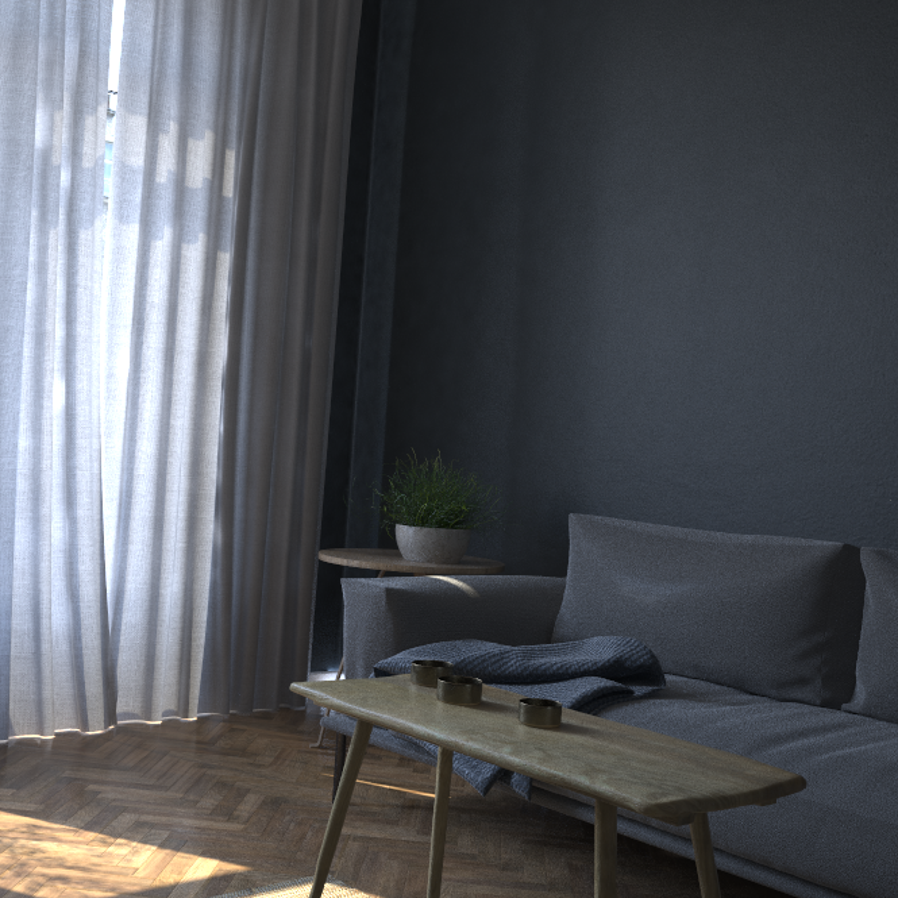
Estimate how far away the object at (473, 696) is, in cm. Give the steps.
Endpoints: (412, 670), (561, 723)
True span ≈ 24.9 cm
Span in the image = √((561 - 412)² + (723 - 670)²) = 158 px
Focal length ≈ 1200 px
Distance = focal length · true span / span in the image = 1200 · 24.9 / 158 = 189.1 cm
